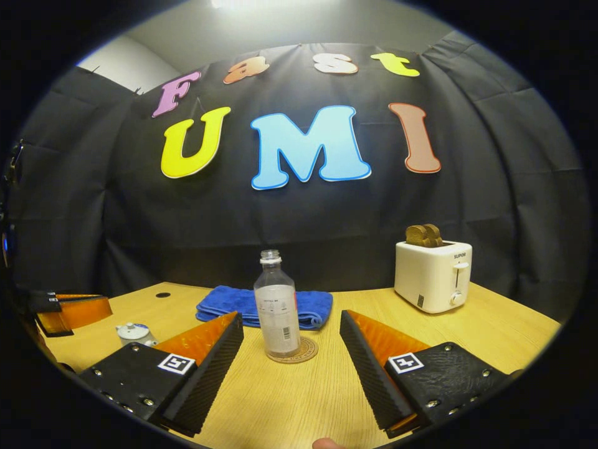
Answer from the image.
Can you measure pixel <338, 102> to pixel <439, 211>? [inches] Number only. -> 19.8
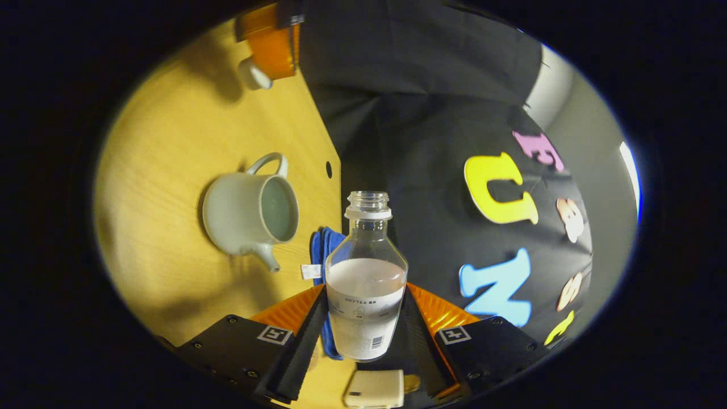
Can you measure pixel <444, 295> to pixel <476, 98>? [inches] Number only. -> 38.4
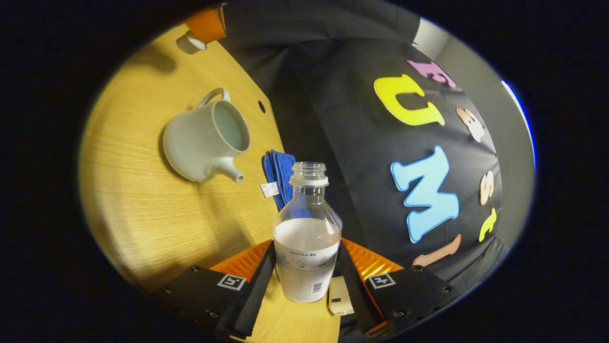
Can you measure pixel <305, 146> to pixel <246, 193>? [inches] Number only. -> 14.6
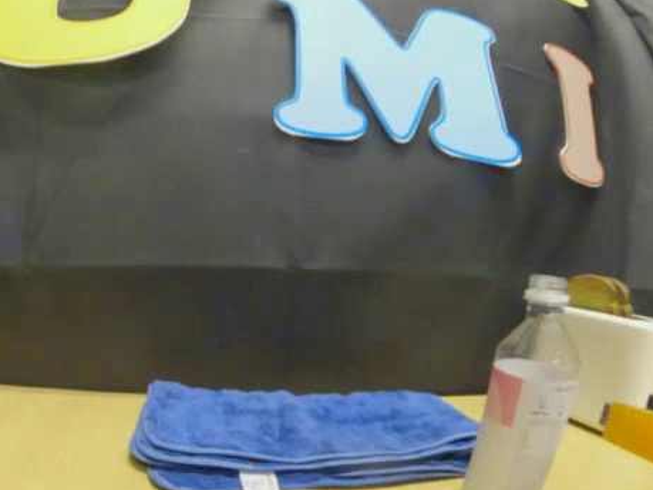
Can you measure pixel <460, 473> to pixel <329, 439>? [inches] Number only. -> 5.4
